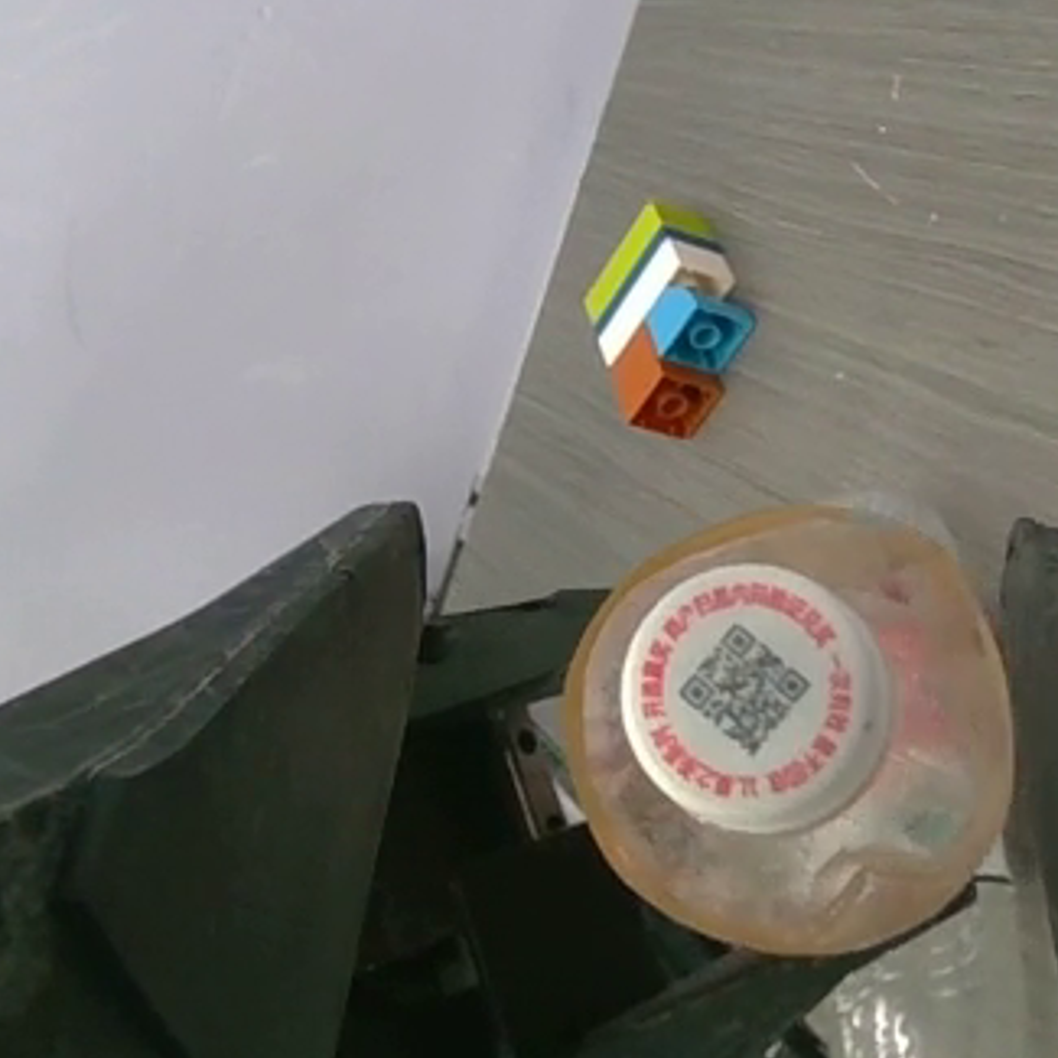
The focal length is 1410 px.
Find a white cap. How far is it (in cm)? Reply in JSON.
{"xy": [756, 688], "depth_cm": 15.9}
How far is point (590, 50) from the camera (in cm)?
85.3
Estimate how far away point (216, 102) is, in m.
0.747
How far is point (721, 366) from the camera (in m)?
0.624
